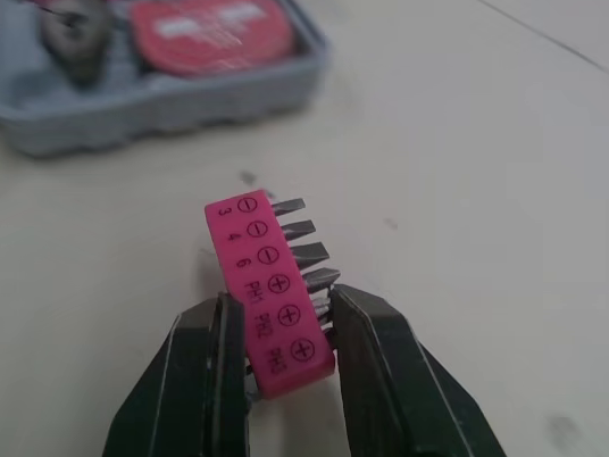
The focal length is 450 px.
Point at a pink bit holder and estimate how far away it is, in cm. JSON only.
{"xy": [266, 293], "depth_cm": 9.6}
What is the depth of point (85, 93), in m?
0.158
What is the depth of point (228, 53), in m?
0.150
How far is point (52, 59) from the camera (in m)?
0.162
